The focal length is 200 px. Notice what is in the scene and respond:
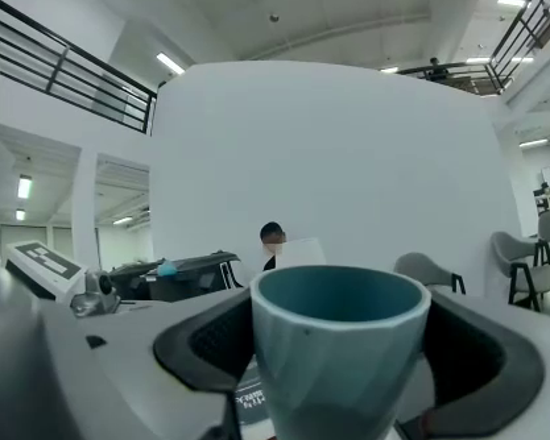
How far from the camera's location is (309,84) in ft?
5.664

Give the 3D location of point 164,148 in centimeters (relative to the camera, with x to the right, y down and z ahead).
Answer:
(-157.0, -93.2, 268.1)

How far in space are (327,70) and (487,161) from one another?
5.782ft

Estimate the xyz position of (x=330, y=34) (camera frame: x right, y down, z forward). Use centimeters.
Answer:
(115.4, -500.4, 400.2)

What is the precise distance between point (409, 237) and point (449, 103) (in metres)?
1.288

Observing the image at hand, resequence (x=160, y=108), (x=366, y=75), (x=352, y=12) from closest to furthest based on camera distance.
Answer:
(x=366, y=75) → (x=160, y=108) → (x=352, y=12)

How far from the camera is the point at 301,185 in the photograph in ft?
5.631

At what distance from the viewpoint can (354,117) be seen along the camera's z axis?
1.524 metres

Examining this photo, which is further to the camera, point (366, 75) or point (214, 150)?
point (214, 150)

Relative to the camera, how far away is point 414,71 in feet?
8.168

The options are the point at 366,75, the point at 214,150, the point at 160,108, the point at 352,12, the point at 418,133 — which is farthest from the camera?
the point at 352,12

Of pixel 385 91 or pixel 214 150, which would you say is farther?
pixel 214 150

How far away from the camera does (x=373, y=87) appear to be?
1443 millimetres

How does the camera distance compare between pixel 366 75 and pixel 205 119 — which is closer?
pixel 366 75

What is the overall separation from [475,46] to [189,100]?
691.8cm

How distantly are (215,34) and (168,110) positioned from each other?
11.376ft

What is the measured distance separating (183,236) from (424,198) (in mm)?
2459

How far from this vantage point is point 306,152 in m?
1.707

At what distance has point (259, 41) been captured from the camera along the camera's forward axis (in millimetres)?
4483

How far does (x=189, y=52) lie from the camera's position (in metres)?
3.898

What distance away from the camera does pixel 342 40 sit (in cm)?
412.4

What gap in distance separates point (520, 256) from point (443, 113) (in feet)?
4.527

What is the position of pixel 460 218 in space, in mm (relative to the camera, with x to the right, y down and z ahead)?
(1421, 24, 1134)
